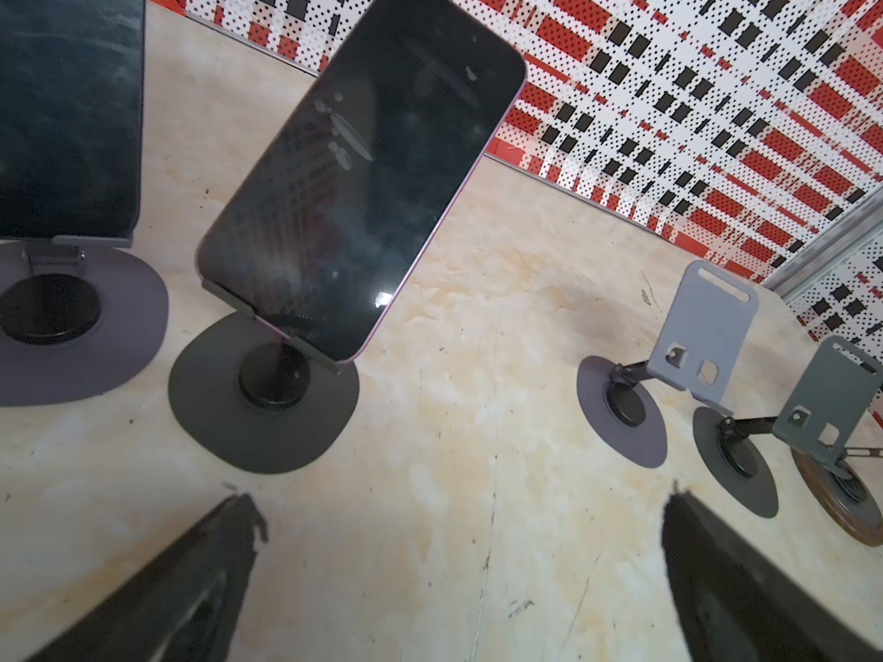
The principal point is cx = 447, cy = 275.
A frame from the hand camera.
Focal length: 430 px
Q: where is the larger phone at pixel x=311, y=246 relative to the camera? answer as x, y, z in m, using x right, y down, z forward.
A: (-0.057, -0.011, 0.167)
